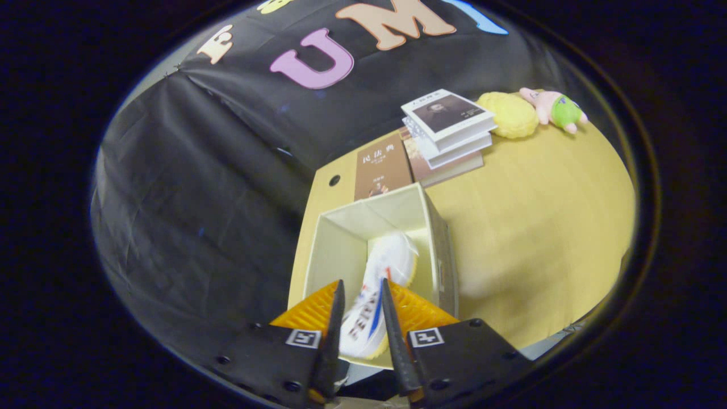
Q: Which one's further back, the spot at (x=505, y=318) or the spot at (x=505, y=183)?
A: the spot at (x=505, y=183)
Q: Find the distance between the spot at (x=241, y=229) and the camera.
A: approx. 61.9 cm
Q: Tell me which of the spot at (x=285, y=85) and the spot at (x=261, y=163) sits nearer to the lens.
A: the spot at (x=285, y=85)
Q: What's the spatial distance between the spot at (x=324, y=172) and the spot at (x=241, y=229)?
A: approx. 45.5 cm
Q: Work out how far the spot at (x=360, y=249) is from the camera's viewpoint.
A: approx. 40.7 cm
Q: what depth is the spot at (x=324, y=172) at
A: approx. 79.7 cm
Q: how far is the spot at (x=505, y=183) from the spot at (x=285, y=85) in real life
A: approx. 90.7 cm
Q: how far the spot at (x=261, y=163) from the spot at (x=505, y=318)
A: approx. 103.3 cm
